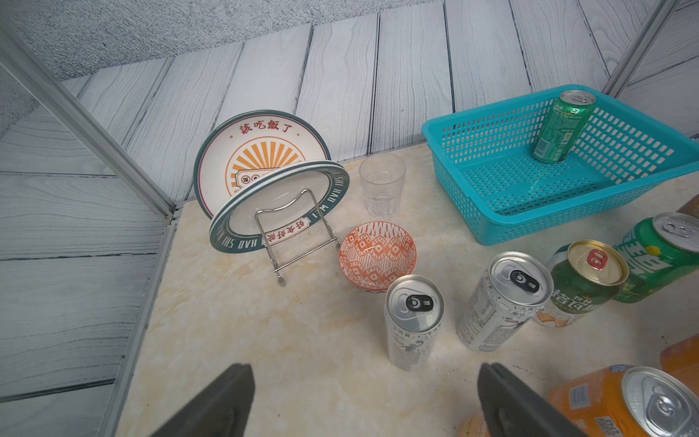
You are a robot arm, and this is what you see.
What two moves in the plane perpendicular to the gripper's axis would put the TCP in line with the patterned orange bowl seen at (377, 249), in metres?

Shift 0.032 metres right and 0.122 metres down.

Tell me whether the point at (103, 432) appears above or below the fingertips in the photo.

The point at (103, 432) appears below the fingertips in the photo.

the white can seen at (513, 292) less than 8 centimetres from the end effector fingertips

no

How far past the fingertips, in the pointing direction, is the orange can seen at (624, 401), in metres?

Around 0.051 metres forward.

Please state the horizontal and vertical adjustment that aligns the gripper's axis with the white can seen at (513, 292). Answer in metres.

Go 0.140 metres right and 0.057 metres down.

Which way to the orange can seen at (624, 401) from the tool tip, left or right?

Right.

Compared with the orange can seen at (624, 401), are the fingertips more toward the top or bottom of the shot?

The fingertips are nearer the top of the shot than the orange can seen at (624, 401).

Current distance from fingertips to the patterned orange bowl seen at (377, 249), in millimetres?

315 millimetres in a straight line.

